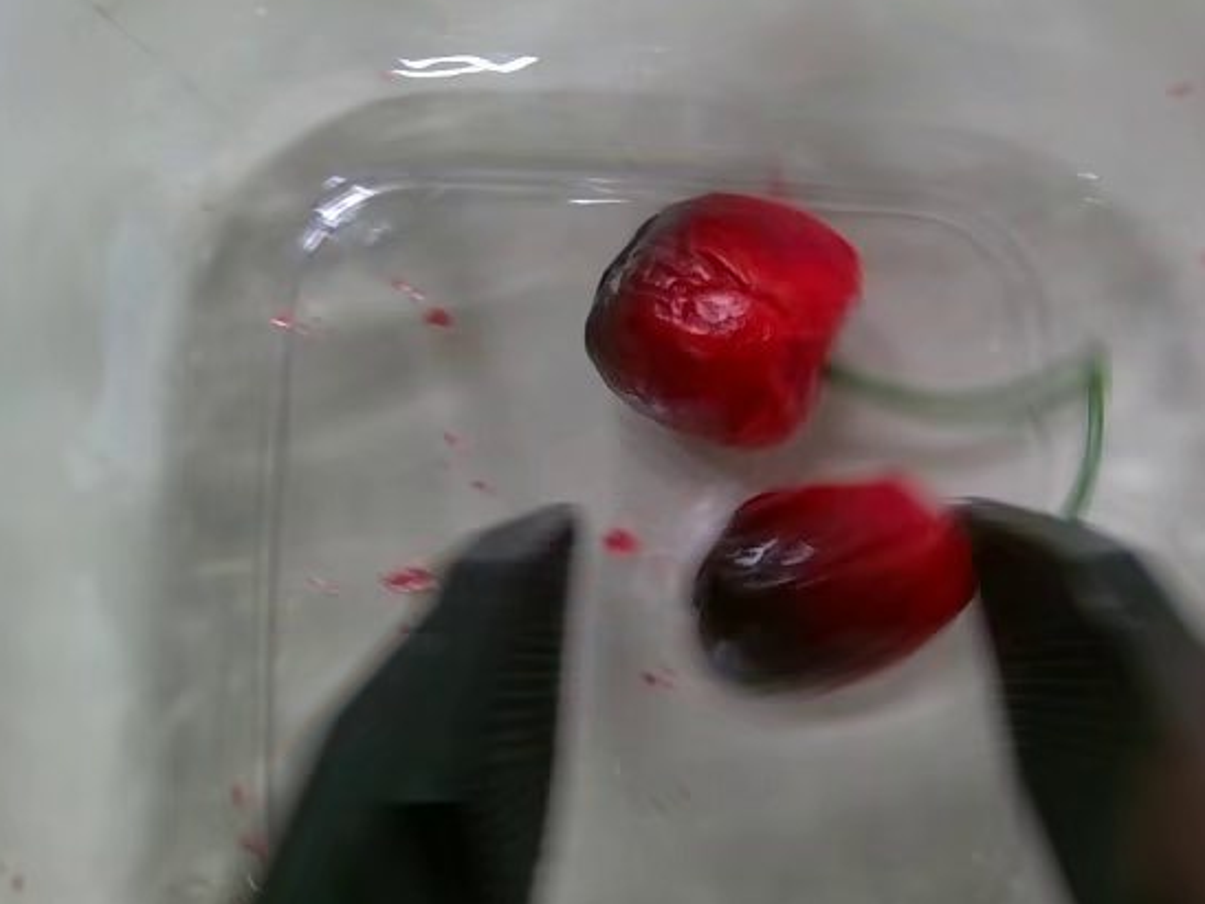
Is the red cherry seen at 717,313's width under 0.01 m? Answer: no
